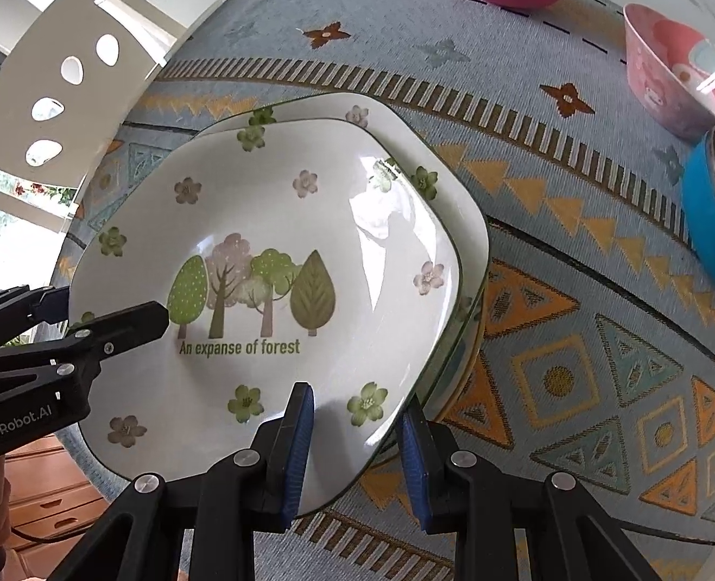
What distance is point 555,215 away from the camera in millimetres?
157

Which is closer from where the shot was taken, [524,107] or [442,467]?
[442,467]

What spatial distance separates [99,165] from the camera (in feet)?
0.775

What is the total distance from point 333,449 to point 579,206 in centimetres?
17.6

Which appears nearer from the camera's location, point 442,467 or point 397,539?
point 442,467

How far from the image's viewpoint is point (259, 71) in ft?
0.708

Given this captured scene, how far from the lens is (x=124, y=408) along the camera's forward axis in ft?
0.400

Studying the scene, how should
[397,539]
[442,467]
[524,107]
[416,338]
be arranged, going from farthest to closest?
[524,107]
[397,539]
[416,338]
[442,467]

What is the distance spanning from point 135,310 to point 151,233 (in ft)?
0.176

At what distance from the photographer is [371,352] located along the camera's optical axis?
121 mm

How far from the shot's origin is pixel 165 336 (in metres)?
0.149

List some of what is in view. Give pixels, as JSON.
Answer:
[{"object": "pink cartoon bowl", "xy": [672, 71]}]

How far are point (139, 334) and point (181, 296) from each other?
3.5 cm

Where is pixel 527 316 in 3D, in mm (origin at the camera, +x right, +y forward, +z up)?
(84, 150, -12)

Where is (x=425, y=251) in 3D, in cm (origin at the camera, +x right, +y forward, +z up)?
(2.4, 11.5, 1.4)

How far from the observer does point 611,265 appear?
14.6 centimetres

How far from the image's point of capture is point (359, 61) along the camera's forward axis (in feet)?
0.657

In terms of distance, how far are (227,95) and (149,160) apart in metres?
0.081
